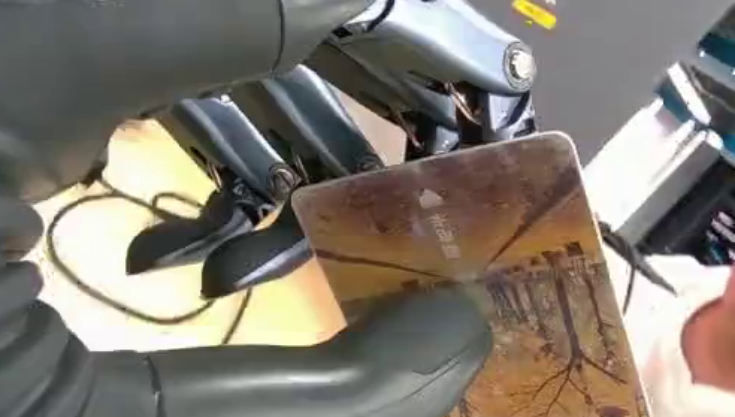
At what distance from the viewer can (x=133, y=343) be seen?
0.470 meters

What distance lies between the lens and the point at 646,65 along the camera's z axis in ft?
1.590

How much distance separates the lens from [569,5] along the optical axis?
0.585 metres

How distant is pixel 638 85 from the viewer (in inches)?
18.92

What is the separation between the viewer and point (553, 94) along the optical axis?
0.547m
